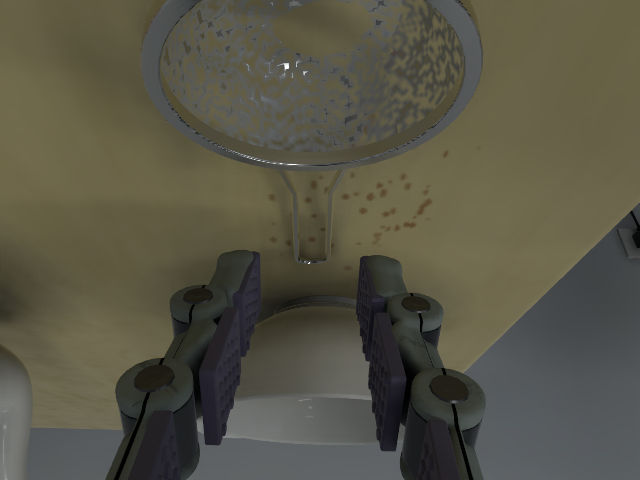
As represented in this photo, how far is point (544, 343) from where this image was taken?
986 mm

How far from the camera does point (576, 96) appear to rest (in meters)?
0.144

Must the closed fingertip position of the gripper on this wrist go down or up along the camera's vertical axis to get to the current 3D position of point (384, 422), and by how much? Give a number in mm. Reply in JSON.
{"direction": "down", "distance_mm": 19}

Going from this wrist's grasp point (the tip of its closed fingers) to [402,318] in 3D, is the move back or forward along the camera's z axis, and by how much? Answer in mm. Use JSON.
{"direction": "back", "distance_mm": 22}

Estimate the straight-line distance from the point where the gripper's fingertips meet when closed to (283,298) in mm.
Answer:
143

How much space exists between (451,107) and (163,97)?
0.065 m

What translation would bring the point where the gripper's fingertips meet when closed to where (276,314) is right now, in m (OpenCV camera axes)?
(-0.022, 0.023, 0.132)

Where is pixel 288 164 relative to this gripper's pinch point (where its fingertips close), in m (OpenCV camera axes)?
(-0.005, -0.044, -0.008)

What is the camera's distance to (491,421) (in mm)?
898

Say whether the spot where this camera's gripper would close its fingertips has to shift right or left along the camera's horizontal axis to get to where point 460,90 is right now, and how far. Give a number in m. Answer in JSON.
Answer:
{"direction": "right", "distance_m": 0.035}

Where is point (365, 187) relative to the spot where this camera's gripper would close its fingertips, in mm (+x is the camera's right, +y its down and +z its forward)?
(22, -43, 47)

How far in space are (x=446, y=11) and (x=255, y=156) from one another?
65mm

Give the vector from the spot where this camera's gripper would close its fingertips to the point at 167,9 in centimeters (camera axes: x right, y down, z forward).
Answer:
(-2.2, -6.1, -6.2)

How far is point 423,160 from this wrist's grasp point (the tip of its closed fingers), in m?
0.075

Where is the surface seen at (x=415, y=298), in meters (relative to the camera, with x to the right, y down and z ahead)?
(0.026, 0.016, 0.124)

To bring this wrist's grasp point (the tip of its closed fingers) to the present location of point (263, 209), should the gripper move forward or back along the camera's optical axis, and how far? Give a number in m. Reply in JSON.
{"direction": "forward", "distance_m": 0.062}

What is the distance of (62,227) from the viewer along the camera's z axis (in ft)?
0.708

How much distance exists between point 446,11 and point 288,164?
0.063 metres

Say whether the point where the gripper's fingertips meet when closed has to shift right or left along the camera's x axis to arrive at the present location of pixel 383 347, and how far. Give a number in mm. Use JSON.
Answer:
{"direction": "right", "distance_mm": 19}

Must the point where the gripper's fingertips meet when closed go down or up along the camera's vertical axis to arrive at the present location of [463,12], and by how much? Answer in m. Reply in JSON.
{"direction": "up", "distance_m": 0.061}
